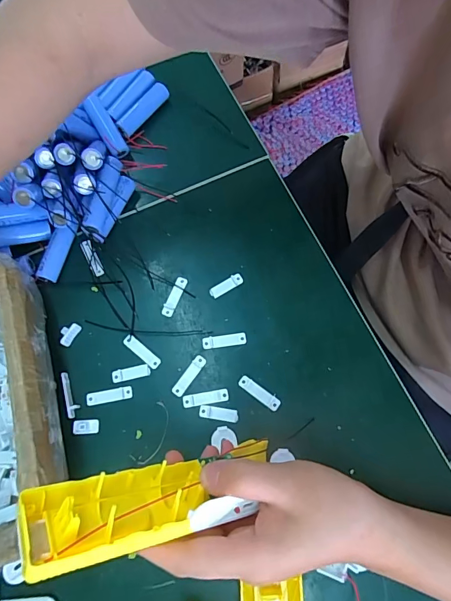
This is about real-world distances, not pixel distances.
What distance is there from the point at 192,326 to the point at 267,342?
6.6cm

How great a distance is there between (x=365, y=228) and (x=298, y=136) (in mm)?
780

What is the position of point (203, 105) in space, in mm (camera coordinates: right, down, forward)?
(-23, -203, 408)

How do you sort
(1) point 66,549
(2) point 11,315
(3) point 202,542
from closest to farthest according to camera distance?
(1) point 66,549 < (3) point 202,542 < (2) point 11,315

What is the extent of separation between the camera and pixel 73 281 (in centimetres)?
35.8

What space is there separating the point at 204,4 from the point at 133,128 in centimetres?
21.2

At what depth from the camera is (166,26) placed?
0.708ft

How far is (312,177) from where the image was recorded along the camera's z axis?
503 mm

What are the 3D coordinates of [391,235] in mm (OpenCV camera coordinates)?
(160, -64, 383)

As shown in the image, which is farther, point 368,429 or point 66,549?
point 368,429

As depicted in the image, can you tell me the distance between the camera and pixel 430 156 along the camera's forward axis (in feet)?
0.829

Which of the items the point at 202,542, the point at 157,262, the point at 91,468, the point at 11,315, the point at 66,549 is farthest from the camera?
the point at 157,262

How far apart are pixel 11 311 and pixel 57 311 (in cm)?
7.6

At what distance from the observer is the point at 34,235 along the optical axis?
0.358 metres

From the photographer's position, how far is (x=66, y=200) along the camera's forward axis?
342 millimetres

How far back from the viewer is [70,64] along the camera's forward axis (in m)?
0.235

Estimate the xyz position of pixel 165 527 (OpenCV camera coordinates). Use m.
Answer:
(-0.030, 0.114, 0.207)

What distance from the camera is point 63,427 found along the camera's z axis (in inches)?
12.79

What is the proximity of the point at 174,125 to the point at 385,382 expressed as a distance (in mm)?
318

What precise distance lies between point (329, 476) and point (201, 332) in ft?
0.506

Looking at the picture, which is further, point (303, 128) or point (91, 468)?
point (303, 128)

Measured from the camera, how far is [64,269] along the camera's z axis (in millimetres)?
359
